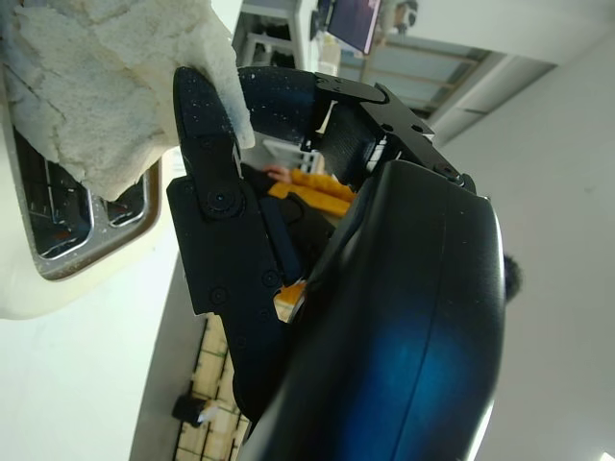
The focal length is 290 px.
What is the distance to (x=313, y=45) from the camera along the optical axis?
1.271 metres

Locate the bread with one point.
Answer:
[106,86]

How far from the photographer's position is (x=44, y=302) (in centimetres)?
13.1

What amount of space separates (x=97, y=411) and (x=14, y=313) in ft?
1.534

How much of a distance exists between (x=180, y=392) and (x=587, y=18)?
517.7 cm

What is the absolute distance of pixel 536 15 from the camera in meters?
2.416

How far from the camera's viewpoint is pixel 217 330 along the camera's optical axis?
10.856 ft

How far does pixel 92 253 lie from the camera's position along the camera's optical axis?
0.516 ft

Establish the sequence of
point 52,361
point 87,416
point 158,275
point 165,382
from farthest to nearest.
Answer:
point 165,382
point 158,275
point 87,416
point 52,361

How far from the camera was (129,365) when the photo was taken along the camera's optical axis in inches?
20.44

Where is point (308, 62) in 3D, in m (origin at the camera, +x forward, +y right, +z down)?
(1.280, 0.055, -0.723)

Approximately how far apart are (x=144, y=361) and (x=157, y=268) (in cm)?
19.8

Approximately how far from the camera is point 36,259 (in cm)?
12.5

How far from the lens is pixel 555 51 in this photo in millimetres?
2696

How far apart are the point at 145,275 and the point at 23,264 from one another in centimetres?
42.9

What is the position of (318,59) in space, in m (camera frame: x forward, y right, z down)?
(1.444, 0.110, -0.835)

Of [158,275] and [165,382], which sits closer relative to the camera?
[158,275]

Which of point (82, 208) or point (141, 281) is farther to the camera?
point (141, 281)
